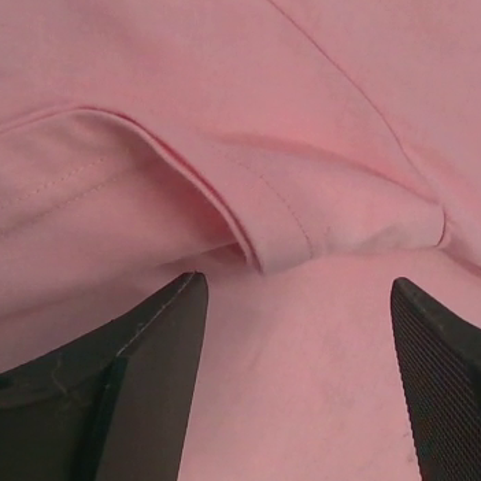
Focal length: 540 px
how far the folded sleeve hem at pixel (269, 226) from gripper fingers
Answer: around 1.9 cm
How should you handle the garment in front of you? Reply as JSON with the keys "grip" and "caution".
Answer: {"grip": "pinch a raised fold of the fabric gently between the fingers", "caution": "lift slowly so the cloth does not slip or snag"}
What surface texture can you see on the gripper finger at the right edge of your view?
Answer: It has fine parallel ridges across its dark surface.
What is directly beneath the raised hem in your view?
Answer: More of the same pink fabric
